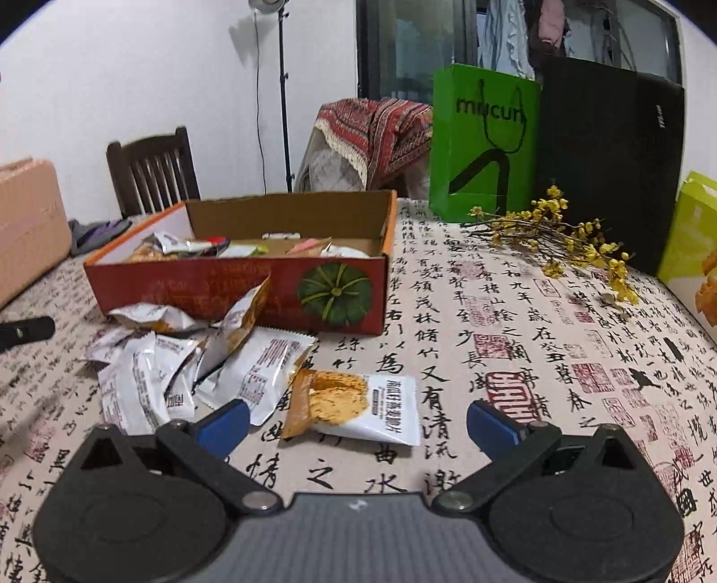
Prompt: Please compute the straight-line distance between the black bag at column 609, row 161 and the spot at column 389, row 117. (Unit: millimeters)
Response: Best guess: 785 millimetres.

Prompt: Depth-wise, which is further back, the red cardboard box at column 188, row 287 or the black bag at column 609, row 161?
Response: The black bag is the farther one.

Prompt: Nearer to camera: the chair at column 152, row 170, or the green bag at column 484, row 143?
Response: Going with the green bag.

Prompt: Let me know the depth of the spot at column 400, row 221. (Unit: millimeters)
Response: That's 518 millimetres.

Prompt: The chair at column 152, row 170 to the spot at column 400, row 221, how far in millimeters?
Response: That's roughly 927 millimetres.

